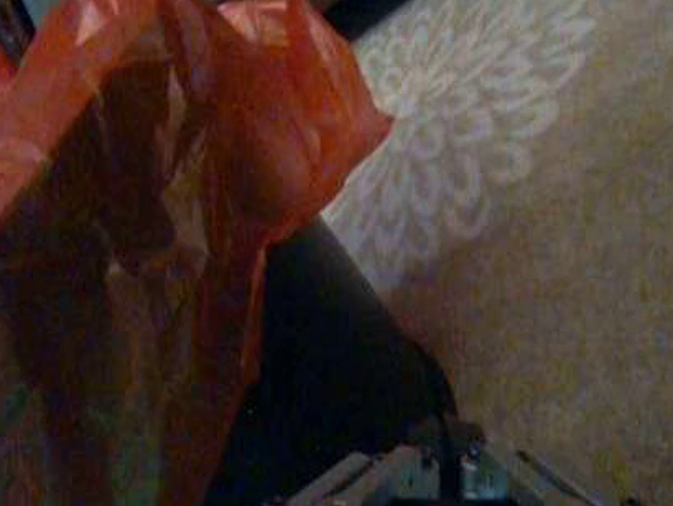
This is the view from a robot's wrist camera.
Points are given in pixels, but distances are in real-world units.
Between the spot at (x=520, y=312) and the spot at (x=540, y=379), the distance is 5.0 cm.
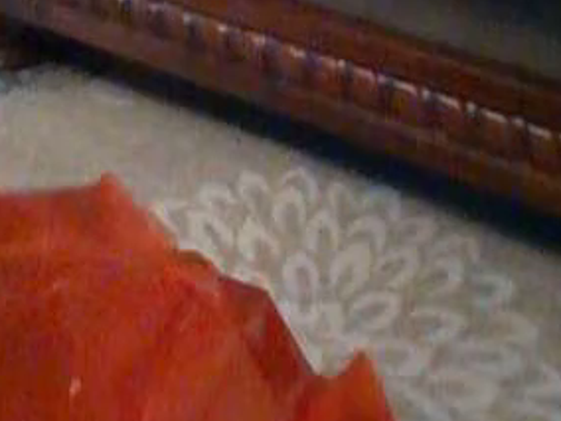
Between the spot at (x=261, y=30) and the spot at (x=496, y=208), the distance is 29.4 cm.
